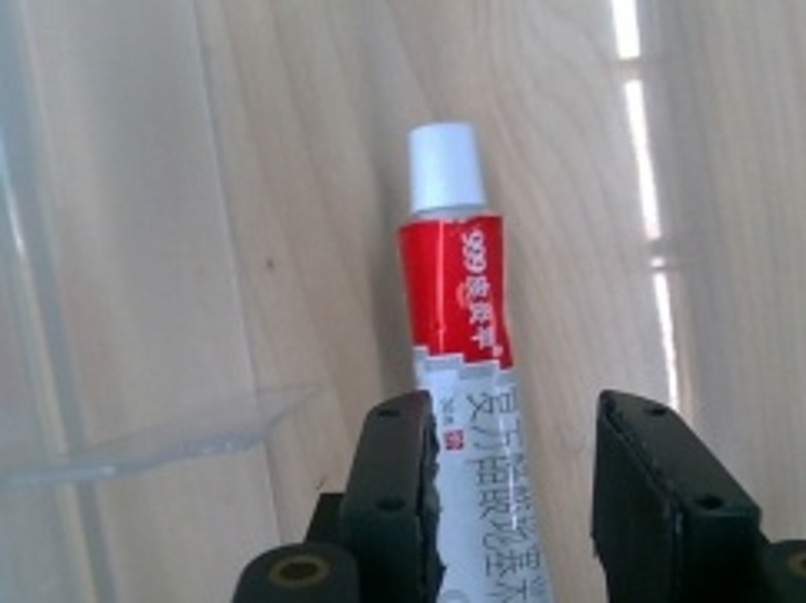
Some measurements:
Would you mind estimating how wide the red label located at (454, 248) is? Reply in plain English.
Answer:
The width of the red label located at (454, 248) is 0.7 in.
